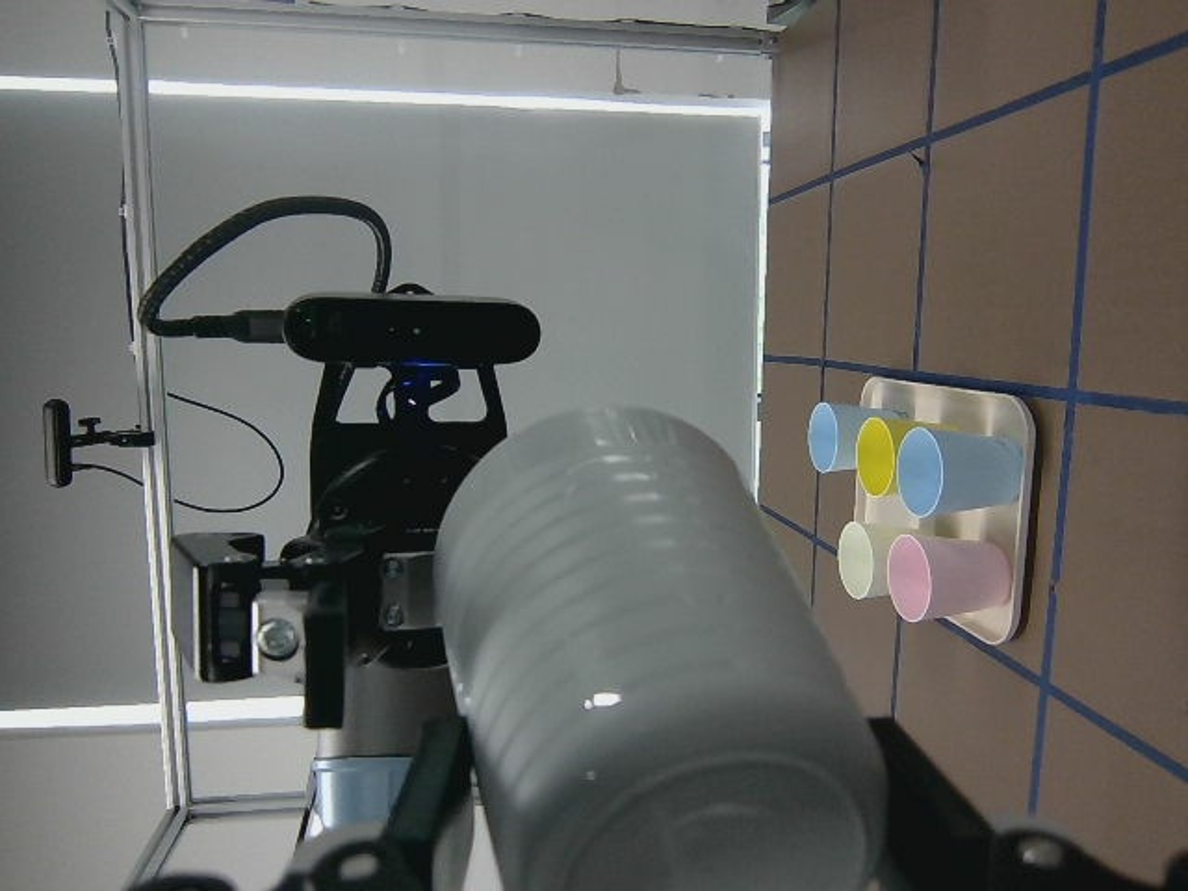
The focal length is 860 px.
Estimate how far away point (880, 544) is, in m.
0.845
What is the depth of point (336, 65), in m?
1.344
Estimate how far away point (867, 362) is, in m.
1.004
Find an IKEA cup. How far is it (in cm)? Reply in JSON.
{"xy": [938, 576], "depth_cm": 71.6}
